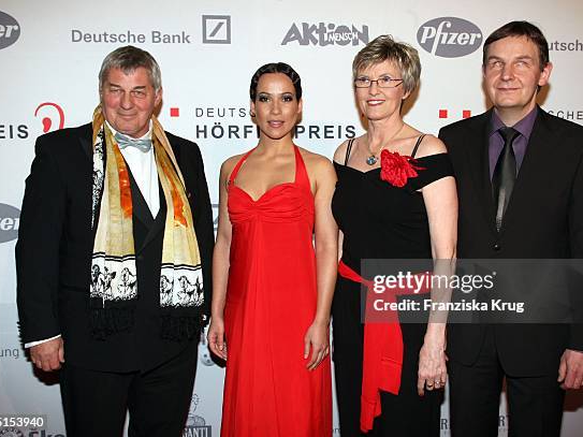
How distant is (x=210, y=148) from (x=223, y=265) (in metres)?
0.96

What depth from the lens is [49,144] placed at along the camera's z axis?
226cm

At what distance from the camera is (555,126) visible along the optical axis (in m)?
2.24

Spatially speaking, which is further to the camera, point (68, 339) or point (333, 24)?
point (333, 24)

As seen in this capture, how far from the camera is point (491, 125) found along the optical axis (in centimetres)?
235

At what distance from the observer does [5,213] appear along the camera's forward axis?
3.28 m

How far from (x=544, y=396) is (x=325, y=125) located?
1.84 metres

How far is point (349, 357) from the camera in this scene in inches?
93.0

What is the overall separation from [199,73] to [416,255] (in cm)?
174

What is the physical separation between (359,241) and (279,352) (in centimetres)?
58

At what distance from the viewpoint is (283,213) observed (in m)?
2.39

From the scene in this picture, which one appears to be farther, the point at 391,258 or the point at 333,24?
the point at 333,24

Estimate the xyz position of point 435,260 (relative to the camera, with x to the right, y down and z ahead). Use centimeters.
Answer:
(55, 16, 216)

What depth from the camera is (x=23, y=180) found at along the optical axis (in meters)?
3.26

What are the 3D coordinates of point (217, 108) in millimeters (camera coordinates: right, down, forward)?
(-423, -626, 3270)

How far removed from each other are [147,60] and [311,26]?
1.24m

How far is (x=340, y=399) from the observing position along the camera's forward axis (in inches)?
96.3

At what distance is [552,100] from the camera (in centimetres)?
340

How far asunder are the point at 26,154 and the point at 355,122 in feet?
6.18

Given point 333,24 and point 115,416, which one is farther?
point 333,24

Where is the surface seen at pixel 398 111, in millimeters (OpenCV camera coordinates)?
(438, -437, 2317)
